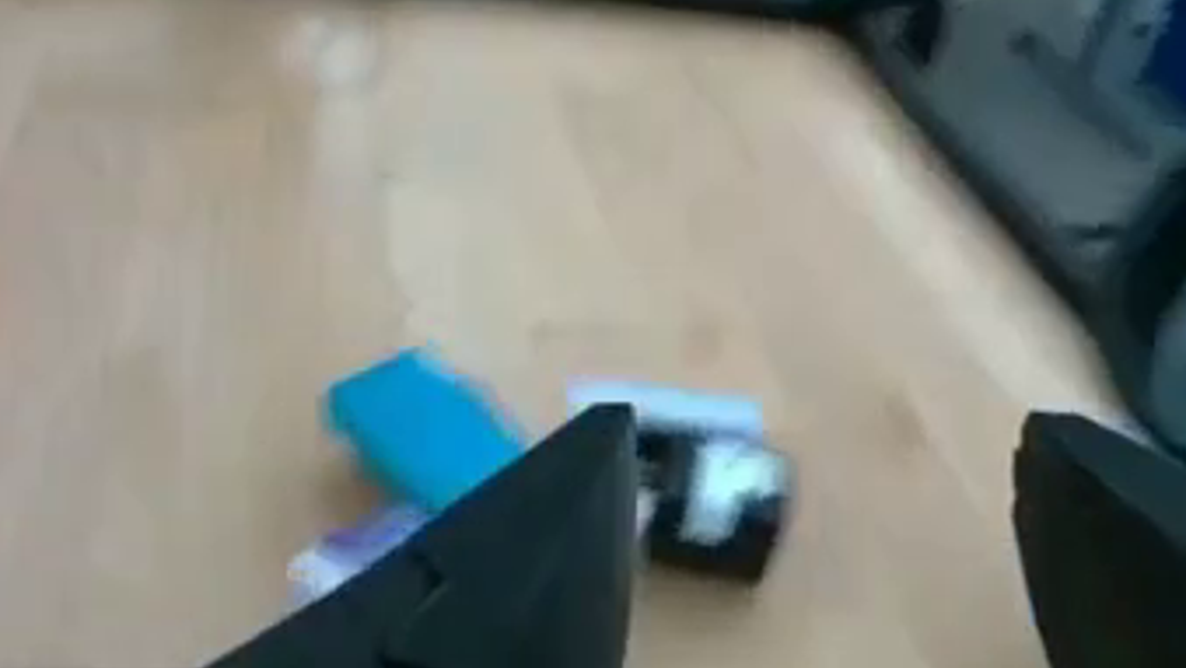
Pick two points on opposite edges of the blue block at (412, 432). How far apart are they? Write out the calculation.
True size ≈ 3.9 cm
Edges: (372, 473), (464, 382)
Size in the image = √((464 - 372)² + (473 - 382)²) = 129 px
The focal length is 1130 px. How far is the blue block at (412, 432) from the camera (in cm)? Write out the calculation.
Depth = focal length · true size / size in the image = 1130 · 3.9 / 129 = 34.2 cm
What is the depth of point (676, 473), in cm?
33.3
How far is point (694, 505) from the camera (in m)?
0.329
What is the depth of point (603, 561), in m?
0.086
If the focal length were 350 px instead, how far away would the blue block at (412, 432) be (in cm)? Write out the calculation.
Depth = focal length · true size / size in the image = 350 · 3.9 / 129 = 10.6 cm
